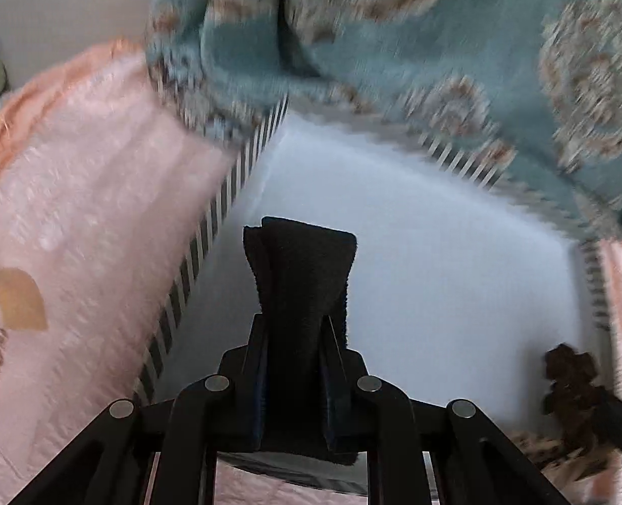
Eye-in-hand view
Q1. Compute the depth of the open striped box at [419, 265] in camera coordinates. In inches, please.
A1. 7.8 in

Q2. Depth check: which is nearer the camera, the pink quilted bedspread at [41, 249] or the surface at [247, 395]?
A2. The surface at [247, 395]

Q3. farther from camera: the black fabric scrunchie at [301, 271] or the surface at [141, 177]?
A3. The surface at [141, 177]

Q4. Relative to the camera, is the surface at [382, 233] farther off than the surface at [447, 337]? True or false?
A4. True

